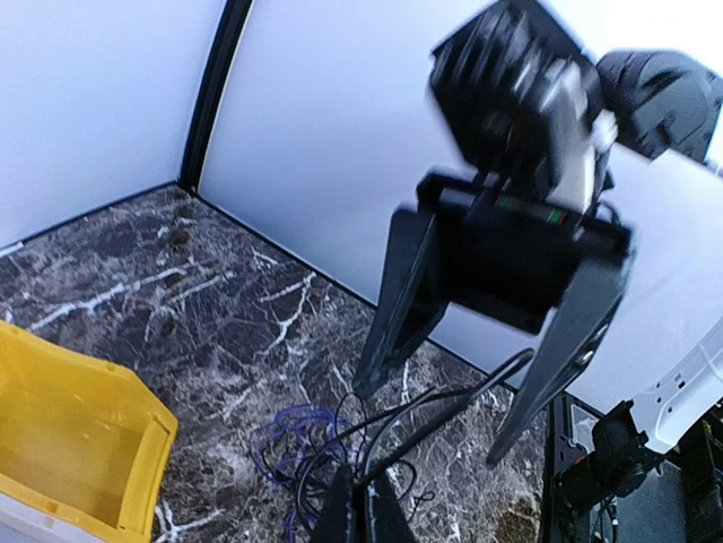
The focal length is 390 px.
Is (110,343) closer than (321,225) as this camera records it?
Yes

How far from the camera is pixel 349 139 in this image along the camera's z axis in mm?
546

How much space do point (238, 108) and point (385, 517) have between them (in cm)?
65.1

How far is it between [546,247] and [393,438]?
1.005 feet

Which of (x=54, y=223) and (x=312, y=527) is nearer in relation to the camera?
(x=312, y=527)

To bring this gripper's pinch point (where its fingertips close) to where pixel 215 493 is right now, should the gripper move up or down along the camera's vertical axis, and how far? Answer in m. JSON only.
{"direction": "down", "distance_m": 0.126}

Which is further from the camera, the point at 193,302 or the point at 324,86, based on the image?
the point at 324,86

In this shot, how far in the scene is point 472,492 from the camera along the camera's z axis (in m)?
0.36

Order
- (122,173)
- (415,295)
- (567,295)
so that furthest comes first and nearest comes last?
(122,173), (415,295), (567,295)

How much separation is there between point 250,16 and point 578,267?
61.9 centimetres

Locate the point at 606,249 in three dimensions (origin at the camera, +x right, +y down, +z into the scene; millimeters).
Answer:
(103, -10, 134)

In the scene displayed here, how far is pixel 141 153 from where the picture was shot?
541 millimetres

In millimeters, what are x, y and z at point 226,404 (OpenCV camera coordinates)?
(-119, 125, 342)

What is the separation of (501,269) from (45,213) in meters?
0.56

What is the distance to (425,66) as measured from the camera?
0.46 metres

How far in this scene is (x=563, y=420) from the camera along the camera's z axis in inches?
19.95

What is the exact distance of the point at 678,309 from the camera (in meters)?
0.45

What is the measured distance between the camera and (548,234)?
0.478 feet

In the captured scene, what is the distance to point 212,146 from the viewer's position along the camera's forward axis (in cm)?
64.4

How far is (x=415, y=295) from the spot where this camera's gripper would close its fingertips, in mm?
92

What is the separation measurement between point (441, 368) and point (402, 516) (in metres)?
0.46

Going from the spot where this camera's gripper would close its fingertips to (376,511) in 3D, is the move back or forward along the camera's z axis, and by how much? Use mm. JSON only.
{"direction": "back", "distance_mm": 24}

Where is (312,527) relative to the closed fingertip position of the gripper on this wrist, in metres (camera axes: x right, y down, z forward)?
(-0.035, 0.157, 0.181)

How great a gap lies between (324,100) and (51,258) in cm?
43.4

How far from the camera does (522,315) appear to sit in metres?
0.18

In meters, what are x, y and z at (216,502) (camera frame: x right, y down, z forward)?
(-0.110, 0.185, 0.263)

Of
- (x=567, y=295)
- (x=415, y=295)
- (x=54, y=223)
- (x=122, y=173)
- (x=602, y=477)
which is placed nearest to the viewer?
(x=567, y=295)
